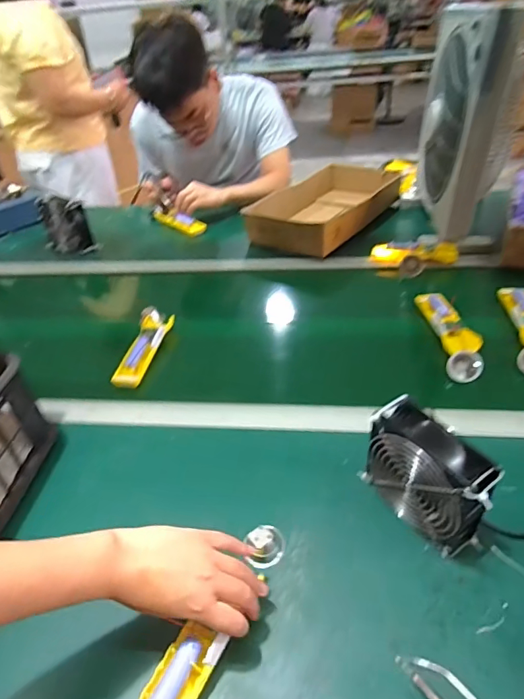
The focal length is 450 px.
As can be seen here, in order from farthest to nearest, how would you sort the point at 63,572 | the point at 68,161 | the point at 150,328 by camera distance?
the point at 68,161 → the point at 150,328 → the point at 63,572

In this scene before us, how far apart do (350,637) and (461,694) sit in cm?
11.8

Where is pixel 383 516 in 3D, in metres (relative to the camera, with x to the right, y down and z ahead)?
(0.135, 0.185, 0.499)

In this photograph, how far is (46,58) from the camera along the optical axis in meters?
1.201

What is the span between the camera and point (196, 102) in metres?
1.043

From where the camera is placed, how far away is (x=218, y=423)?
23.81 inches

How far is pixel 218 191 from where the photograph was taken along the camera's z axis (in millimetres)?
1136

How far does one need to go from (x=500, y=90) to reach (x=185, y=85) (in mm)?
646

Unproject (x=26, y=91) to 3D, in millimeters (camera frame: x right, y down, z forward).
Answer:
(-660, -721, 1260)

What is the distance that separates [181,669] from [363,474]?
27.0 centimetres

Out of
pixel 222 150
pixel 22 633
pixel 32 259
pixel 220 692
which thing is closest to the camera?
pixel 220 692

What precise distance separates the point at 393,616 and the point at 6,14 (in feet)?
5.003

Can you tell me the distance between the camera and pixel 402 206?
1134 mm

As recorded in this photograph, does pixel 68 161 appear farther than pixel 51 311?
Yes

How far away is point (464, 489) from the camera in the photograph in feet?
1.282

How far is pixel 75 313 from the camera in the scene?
1335mm

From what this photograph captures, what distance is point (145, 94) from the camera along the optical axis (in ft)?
3.310

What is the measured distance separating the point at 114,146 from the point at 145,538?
184.4 centimetres

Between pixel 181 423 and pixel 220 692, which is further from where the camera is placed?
pixel 181 423

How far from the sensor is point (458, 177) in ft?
2.673

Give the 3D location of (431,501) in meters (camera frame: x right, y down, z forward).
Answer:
(0.164, 0.147, 0.436)

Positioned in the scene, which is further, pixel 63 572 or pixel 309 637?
pixel 309 637

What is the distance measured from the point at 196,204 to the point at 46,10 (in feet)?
2.080
